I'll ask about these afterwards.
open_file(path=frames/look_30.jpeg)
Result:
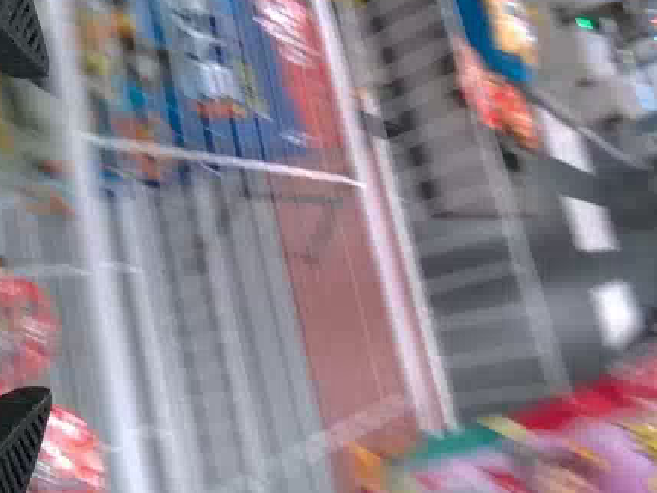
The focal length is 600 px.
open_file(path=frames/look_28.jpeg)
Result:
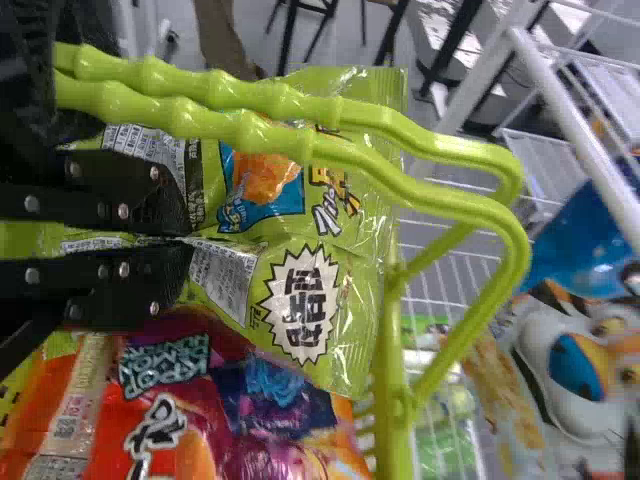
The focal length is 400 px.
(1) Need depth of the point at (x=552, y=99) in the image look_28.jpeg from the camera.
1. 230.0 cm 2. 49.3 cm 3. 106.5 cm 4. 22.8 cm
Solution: 4. 22.8 cm
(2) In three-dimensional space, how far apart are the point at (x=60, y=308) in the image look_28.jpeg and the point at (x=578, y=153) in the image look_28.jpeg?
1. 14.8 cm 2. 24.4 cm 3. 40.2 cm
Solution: 2. 24.4 cm
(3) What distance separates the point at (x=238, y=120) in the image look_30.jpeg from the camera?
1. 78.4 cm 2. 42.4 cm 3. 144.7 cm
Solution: 2. 42.4 cm
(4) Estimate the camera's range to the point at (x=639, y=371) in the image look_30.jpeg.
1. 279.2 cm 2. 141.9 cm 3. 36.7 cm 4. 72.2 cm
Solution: 3. 36.7 cm
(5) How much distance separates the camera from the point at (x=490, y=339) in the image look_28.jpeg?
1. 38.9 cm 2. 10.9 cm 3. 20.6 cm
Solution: 1. 38.9 cm
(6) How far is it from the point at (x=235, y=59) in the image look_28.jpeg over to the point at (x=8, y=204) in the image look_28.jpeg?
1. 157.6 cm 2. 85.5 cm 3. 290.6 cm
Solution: 1. 157.6 cm
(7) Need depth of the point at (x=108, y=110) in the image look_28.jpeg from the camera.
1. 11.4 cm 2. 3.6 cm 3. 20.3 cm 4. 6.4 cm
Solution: 1. 11.4 cm
